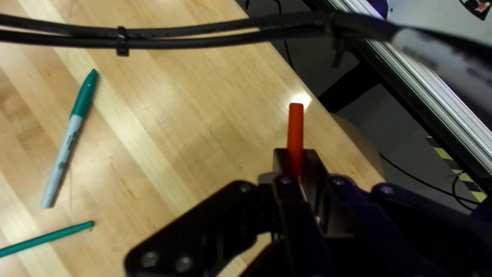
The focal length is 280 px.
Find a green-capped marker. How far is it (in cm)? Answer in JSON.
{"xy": [69, 138], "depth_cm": 28.4}
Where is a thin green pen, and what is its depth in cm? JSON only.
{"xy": [46, 239], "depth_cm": 26.5}
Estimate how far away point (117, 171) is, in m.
0.292
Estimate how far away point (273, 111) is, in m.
0.325
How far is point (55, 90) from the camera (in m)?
0.301
